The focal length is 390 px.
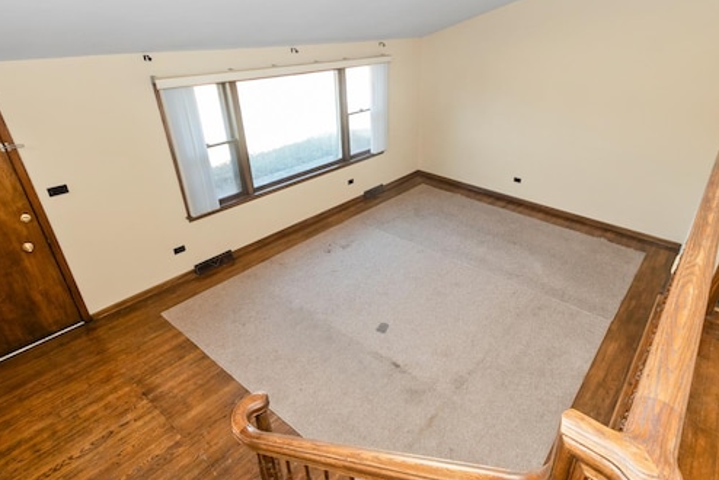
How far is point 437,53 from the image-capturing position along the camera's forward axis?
5.11m

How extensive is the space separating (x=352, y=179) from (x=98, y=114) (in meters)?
2.77

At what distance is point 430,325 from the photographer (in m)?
3.19

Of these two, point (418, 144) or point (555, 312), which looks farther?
point (418, 144)

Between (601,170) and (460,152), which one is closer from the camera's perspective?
(601,170)

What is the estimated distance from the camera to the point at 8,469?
8.00ft

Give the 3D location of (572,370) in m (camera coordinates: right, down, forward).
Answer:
(1.54, 0.93, 2.69)

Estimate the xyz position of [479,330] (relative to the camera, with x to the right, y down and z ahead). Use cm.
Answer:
(98, 73, 310)

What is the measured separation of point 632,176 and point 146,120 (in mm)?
4701

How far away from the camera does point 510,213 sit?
4.81 metres

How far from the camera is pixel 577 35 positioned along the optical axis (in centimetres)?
380

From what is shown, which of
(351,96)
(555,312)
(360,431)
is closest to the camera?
(360,431)

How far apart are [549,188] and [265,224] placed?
3.43 m

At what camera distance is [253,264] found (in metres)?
4.13

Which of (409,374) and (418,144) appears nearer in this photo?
(409,374)

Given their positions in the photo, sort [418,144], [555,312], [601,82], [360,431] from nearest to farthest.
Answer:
[360,431] < [555,312] < [601,82] < [418,144]

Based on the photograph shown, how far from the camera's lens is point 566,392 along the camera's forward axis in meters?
2.56

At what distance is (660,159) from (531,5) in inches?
83.8

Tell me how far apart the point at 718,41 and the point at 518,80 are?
6.09 feet

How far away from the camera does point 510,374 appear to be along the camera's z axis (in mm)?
2717

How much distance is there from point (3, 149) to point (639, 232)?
18.4ft

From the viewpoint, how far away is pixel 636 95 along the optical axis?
363 centimetres

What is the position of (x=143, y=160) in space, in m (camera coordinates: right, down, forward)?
(-1.74, -0.65, 3.38)
